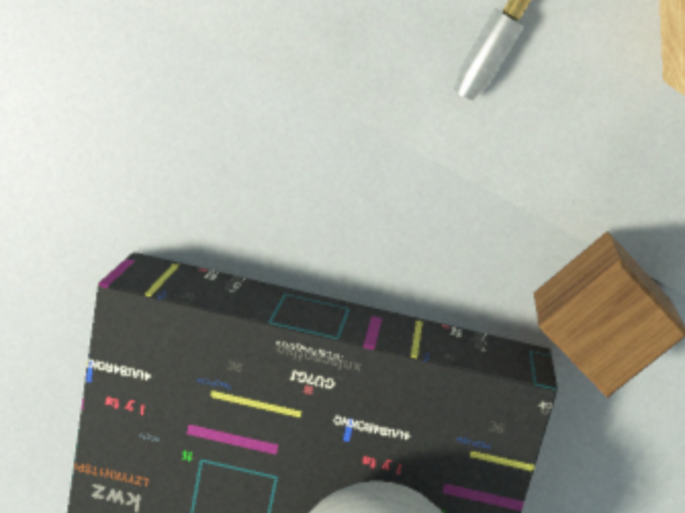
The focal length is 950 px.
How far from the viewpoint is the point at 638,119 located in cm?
31.0

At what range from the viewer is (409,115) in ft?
1.051

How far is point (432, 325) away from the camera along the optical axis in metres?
0.339

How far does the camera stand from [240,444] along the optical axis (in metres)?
0.330

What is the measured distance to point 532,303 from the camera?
33.7cm

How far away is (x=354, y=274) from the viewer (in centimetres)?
34.3

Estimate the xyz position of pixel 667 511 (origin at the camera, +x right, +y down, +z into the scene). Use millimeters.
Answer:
(123, 97, 356)

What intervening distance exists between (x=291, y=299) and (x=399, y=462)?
6.8 cm

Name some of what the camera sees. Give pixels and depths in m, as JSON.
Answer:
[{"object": "plug", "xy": [506, 23], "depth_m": 0.296}, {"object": "box", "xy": [281, 430], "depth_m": 0.327}, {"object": "block", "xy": [608, 315], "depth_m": 0.298}]

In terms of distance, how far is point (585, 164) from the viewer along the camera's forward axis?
317mm

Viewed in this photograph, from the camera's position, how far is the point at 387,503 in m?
0.293

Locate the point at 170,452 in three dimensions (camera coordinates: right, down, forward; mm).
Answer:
(-58, 67, 335)
